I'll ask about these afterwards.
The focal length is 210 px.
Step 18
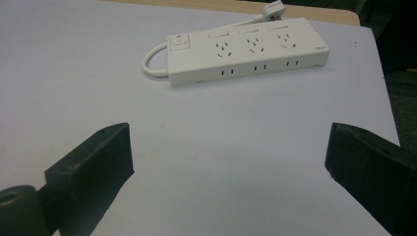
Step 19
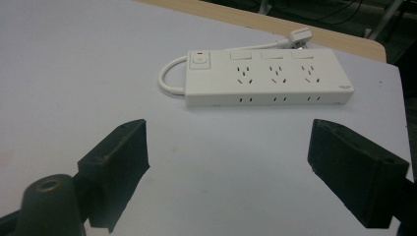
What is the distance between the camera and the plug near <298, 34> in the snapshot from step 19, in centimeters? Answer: ~31.5 centimeters
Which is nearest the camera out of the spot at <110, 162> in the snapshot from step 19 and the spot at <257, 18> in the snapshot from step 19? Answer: the spot at <110, 162> in the snapshot from step 19
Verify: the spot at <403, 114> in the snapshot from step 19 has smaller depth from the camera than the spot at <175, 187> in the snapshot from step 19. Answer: no
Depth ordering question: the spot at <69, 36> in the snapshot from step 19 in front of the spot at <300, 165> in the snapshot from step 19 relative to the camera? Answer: no
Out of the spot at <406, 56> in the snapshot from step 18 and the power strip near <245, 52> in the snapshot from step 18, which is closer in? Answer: the power strip near <245, 52> in the snapshot from step 18
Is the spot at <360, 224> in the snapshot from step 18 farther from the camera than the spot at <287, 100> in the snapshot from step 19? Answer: no
